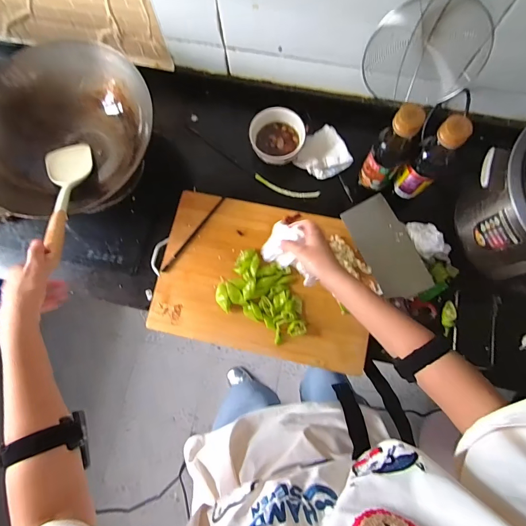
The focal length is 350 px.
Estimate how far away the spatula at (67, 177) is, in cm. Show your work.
Endpoints: (56, 149), (54, 268)
Actual size ≈ 21.4 cm
Size in pixels = sqrt((56 - 54)^2 + (268 - 149)^2) = 119 px
Distance from the camera = focal length * actual size / size in pixels = 350 * 21.4 / 119 = 62.9 cm
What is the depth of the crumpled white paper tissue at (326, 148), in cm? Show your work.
Endpoints: (294, 165), (340, 135)
Actual size ≈ 12.0 cm
Size in pixels = sqrt((340 - 294)^2 + (165 - 135)^2) = 55 px
Distance from the camera = focal length * actual size / size in pixels = 350 * 12.0 / 55 = 76.4 cm
